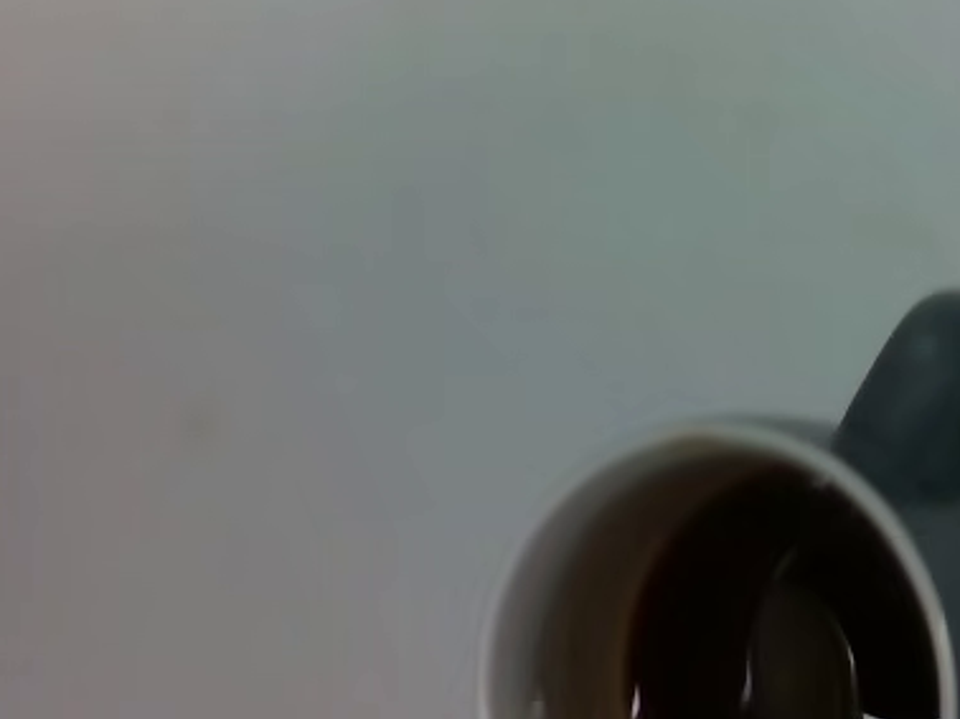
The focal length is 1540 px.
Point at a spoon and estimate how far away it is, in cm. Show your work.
Position in the image: (801, 661)
Endpoints: (757, 711), (857, 674)
Span in the image = √((857 − 757)² + (711 − 674)²) = 107 px
Real span ≈ 2.1 cm
Distance = focal length × real span ÷ span in the image = 1540 × 2.1 ÷ 107 = 30.2 cm
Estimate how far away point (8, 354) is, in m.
0.42
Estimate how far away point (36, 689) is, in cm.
38.9
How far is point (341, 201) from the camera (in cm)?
39.2
